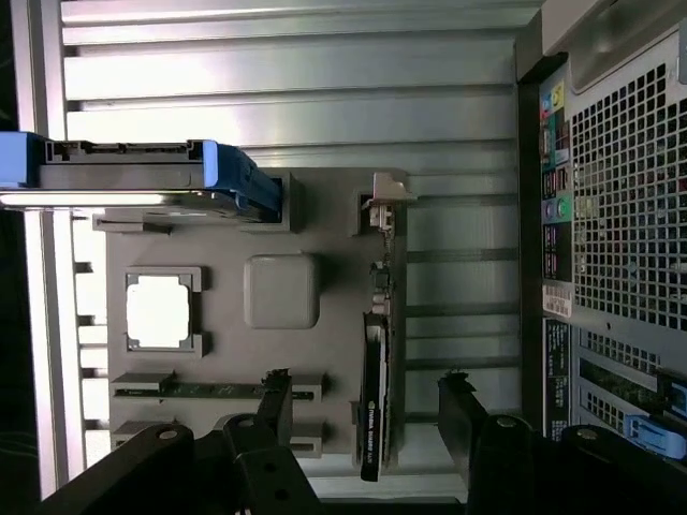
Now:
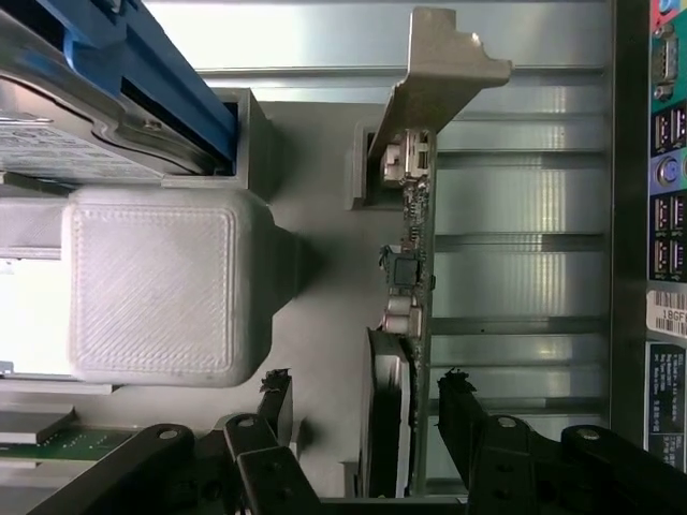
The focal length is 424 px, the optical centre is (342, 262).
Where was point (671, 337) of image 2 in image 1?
[557, 315]
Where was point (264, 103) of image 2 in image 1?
[293, 168]
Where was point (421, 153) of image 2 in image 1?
[387, 217]
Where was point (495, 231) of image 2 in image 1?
[448, 248]
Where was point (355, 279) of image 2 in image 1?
[356, 281]
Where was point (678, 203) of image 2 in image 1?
[556, 230]
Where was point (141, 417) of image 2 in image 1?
[217, 375]
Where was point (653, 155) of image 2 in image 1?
[543, 198]
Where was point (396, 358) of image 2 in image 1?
[378, 327]
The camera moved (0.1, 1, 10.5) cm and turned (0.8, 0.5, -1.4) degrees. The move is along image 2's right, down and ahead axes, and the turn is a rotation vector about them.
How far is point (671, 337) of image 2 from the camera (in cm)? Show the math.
In image 1: (557, 315)
Lens distortion: small
Without the rotation = (557, 315) rotated by (-0.8, -0.5, 1.4) degrees = (551, 326)
Disparity in x = 551 - 671 = -120 px
Pixels from centre = 551 - 342 = 209 px
Depth = (focal length · move right - pixels from centre · move ahead) / disparity = (424 · 0.1 - 209 · 10.5) / (-120) = (42.4 - 2194.5) / (-120) = -2152.1 / (-120) = 17.9 cm
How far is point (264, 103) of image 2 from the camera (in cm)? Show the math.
In image 1: (293, 168)
Lens distortion: small
Without the rotation = (293, 168) rotated by (-0.8, -0.5, 1.4) degrees = (292, 173)
Disparity in y = 173 - 103 = 70 px
Pixels from centre = 173 - 262 = -89 px
Depth = (focal length · move down - pixels from centre · move ahead) / disparity = (424 · 1 - (-89) · 10.5) / 70 = (424 - (-934.5)) / 70 = 1358.5 / 70 = 19.4 cm
